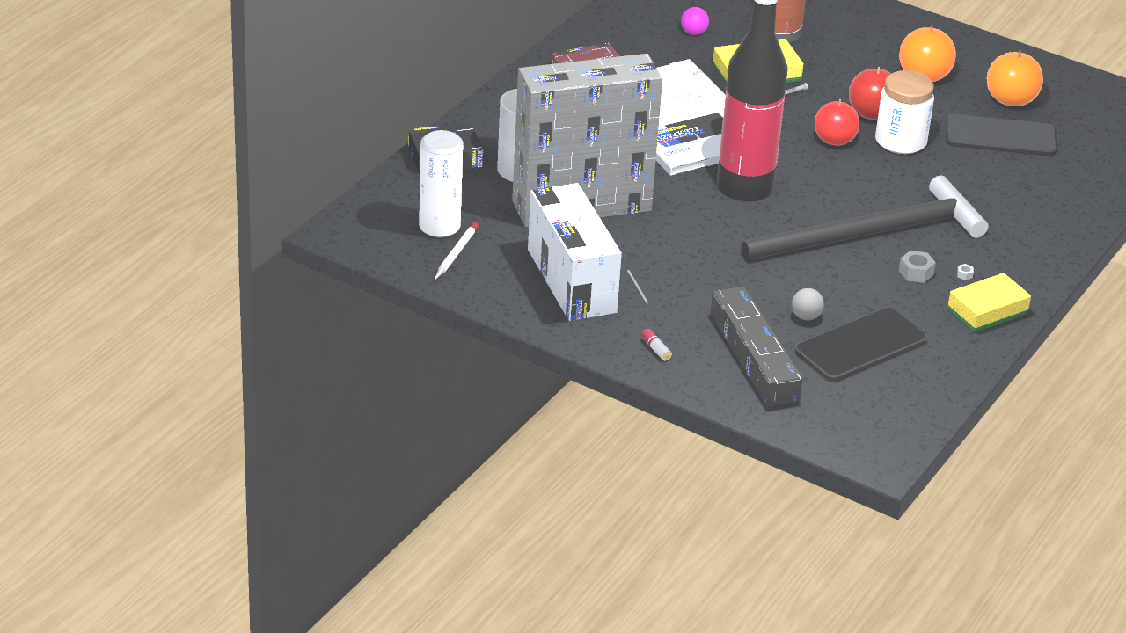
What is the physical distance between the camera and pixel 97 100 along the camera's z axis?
5.04m

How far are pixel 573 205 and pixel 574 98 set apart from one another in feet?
0.45

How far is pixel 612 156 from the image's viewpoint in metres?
3.37

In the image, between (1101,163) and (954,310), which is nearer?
(954,310)

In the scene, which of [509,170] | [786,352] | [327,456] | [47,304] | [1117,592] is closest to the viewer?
[786,352]

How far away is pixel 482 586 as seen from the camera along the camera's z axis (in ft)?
13.16

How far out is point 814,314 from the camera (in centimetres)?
325.0

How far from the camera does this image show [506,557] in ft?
13.34

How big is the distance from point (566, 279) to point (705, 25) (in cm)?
70.3

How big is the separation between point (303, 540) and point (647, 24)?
0.90 m

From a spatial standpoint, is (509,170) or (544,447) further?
(544,447)

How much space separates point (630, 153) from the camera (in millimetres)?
3378

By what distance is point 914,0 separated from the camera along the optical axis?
18.041 ft

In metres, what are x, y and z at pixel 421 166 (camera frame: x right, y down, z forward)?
(-0.177, -0.188, 3.322)

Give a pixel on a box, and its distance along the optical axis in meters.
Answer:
[588, 132], 3.340 meters

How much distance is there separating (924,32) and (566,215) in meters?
0.72

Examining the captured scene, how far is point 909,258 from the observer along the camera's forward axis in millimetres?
3356

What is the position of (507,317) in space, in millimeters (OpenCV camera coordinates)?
(-69, 2, 3245)
